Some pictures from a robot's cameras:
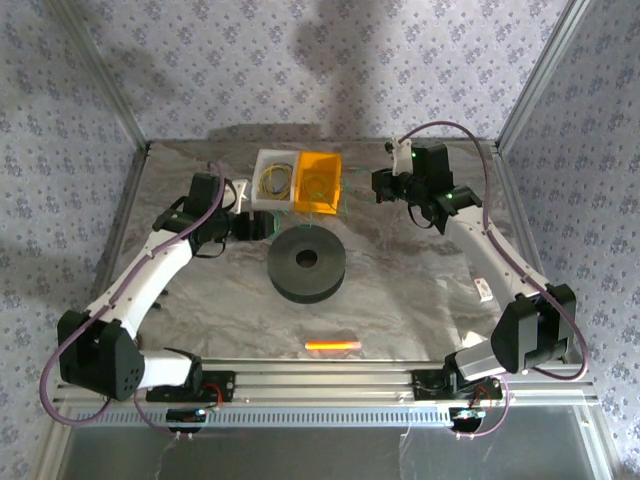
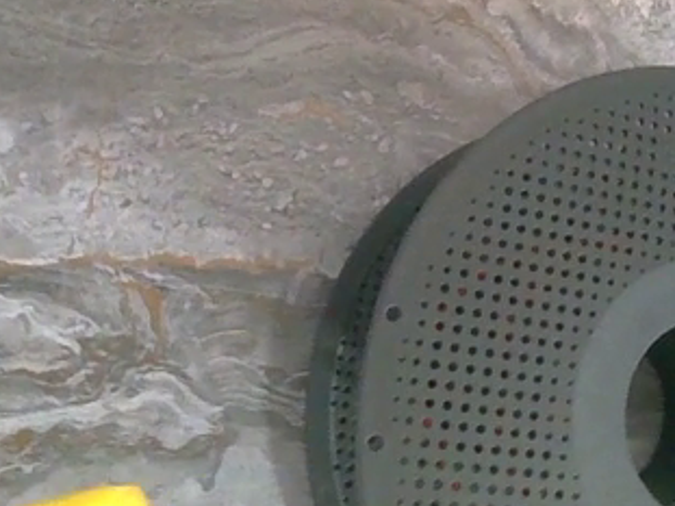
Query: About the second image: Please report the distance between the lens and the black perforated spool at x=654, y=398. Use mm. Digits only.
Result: 289
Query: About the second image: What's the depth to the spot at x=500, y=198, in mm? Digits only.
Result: 214
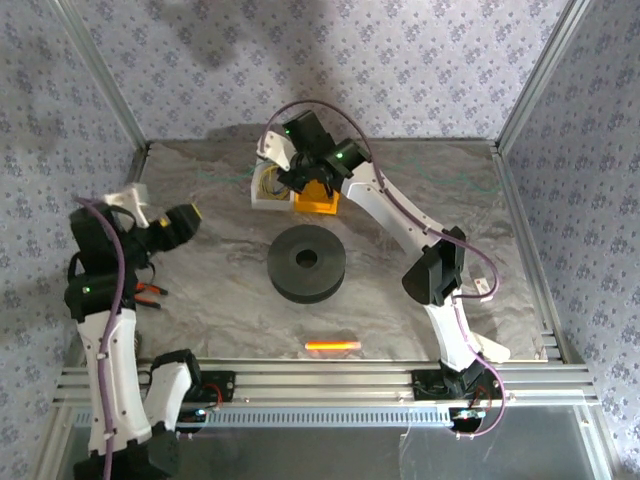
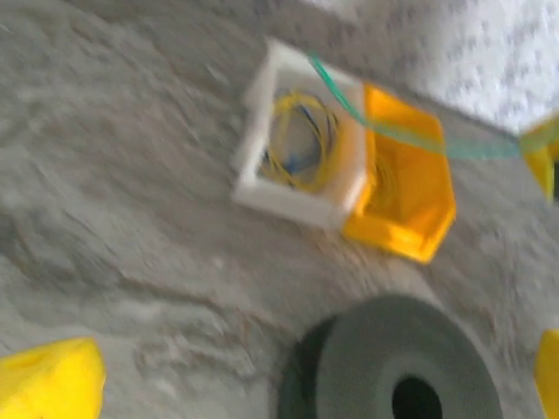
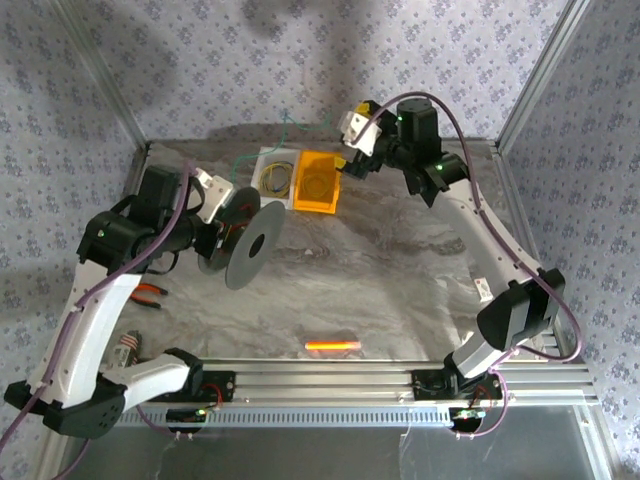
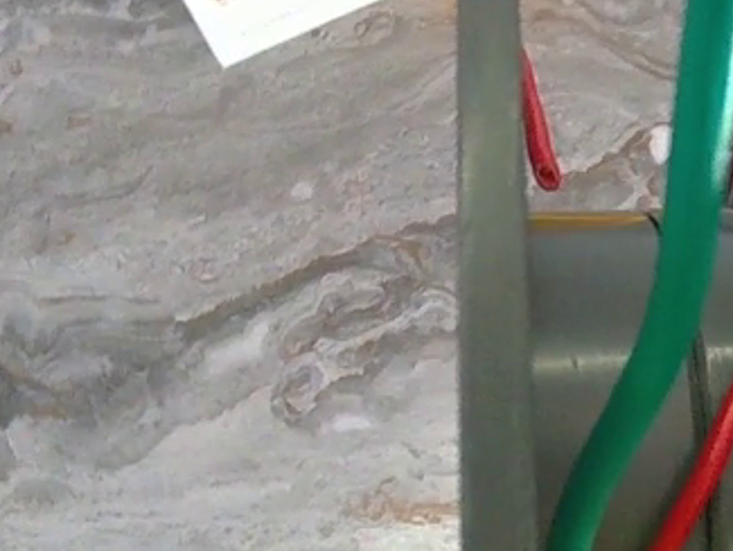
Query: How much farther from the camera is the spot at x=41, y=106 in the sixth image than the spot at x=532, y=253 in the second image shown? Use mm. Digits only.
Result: 264
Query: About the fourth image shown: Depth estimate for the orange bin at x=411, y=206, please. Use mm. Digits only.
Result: 579
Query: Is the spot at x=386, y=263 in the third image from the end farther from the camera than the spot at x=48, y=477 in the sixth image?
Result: Yes
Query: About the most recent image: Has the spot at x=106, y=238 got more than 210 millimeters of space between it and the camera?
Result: Yes
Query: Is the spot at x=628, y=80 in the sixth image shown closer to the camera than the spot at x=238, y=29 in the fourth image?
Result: Yes
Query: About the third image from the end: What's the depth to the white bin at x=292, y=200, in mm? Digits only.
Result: 467
